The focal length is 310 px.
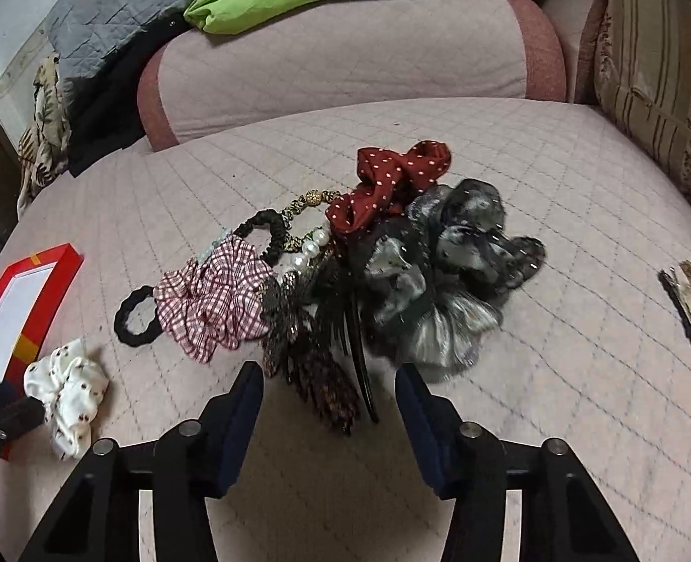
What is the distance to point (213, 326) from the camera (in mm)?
169

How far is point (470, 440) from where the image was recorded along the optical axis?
0.223 feet

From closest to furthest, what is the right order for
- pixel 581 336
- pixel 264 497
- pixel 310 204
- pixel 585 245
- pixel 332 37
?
1. pixel 264 497
2. pixel 581 336
3. pixel 585 245
4. pixel 310 204
5. pixel 332 37

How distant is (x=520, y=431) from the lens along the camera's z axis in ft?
0.40

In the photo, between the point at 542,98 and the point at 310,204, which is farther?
the point at 542,98

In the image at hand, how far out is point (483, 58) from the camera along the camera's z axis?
0.35m

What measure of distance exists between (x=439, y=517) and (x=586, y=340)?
12.7 centimetres

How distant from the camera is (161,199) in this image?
31.5 cm

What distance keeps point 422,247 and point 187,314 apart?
139mm

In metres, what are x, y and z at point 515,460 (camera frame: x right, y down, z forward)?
(0.046, 0.047, 0.063)

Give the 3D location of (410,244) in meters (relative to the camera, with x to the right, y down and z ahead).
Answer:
(0.030, -0.016, 0.139)

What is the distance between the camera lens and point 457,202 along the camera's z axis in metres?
0.14

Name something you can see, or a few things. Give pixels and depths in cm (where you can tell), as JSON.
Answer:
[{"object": "dark beaded hair clip", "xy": [324, 389], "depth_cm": 13.7}, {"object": "red dotted bow", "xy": [394, 183], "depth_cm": 14.4}, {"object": "striped cushion", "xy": [661, 67]}, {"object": "red gingham scrunchie", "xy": [213, 304], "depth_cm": 16.5}, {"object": "grey-black scrunchie", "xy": [449, 284], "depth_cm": 13.8}]

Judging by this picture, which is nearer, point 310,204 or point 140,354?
point 140,354

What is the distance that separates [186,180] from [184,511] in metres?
0.37

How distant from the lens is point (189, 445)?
0.06m

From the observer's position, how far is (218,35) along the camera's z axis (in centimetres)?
36.3

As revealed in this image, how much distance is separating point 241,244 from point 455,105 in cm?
34.4
